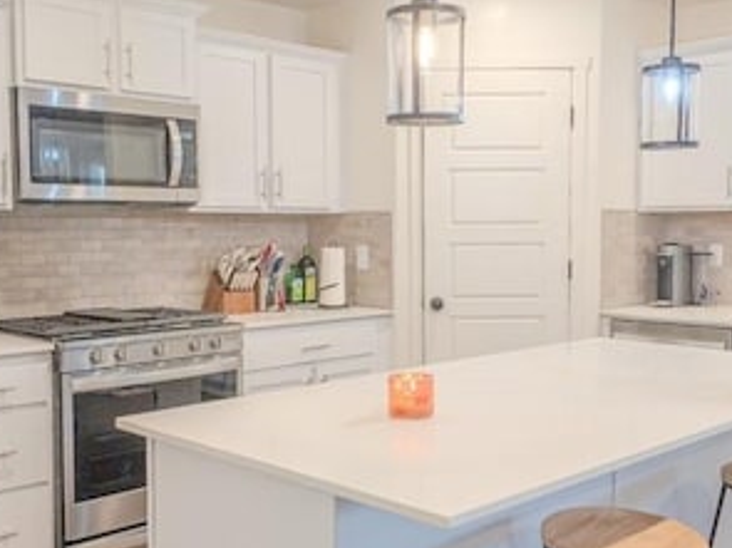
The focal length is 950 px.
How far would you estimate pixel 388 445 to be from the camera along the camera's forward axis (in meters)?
1.93

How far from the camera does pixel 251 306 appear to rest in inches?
182

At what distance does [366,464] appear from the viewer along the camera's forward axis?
177cm

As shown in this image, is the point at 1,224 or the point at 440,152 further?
the point at 440,152

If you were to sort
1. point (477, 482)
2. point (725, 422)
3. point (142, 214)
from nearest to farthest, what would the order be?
point (477, 482), point (725, 422), point (142, 214)

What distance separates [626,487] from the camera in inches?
92.7

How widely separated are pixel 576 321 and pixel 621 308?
25cm

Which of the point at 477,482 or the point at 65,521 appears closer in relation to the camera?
the point at 477,482

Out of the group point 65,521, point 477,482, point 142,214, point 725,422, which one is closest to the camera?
point 477,482

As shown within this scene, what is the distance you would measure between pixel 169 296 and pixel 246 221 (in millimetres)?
589

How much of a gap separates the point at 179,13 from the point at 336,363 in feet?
5.59

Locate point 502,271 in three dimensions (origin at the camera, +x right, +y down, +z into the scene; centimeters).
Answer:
(67, -1, 461)

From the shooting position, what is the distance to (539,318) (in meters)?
4.60

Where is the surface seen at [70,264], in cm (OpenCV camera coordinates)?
(-127, -4, 414)

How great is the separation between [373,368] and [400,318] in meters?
0.28

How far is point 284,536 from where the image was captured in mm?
1832

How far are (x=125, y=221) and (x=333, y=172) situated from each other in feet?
3.55

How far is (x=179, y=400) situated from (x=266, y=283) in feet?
3.28

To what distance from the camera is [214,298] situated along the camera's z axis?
15.2 feet

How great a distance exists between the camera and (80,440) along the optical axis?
11.5 ft

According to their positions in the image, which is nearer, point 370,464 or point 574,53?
point 370,464

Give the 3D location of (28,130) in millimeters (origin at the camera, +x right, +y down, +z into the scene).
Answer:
(-1271, -542, 3626)

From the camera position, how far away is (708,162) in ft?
14.8
